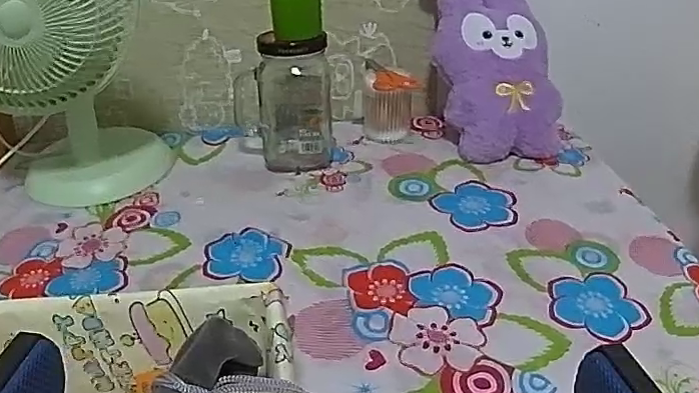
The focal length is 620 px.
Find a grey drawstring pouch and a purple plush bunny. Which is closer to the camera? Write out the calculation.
Grey drawstring pouch: pixel (208, 380), depth ~ 24.4 cm
Purple plush bunny: pixel (495, 70), depth ~ 64.1 cm
Depths: 24.4 < 64.1
Answer: grey drawstring pouch
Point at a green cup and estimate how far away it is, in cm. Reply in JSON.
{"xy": [296, 16], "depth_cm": 59.4}
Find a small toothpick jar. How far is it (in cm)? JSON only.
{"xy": [390, 105], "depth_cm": 68.9}
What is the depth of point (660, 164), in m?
0.845
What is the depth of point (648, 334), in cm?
38.6
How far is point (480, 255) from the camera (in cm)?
49.5
